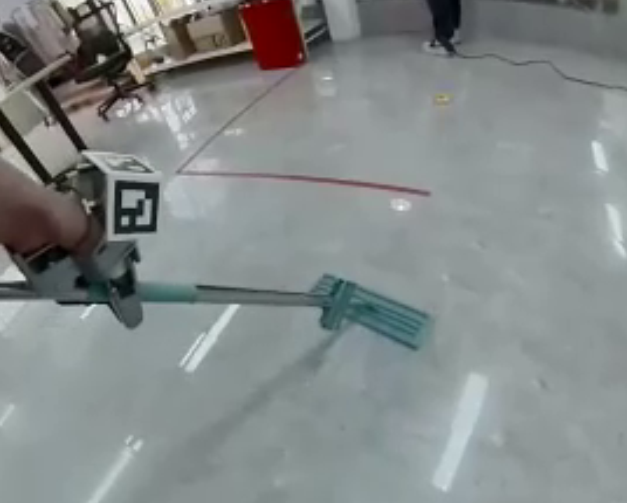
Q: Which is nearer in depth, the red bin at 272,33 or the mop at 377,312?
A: mop
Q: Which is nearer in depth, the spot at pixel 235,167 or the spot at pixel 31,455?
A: spot at pixel 31,455
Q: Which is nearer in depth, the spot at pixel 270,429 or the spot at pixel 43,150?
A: spot at pixel 270,429
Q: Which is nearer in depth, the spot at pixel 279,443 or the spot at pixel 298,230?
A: spot at pixel 279,443
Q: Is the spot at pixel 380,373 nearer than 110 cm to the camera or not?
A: yes
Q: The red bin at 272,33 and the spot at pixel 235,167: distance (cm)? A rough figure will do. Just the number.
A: 126
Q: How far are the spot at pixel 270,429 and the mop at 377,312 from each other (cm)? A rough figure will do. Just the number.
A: 39
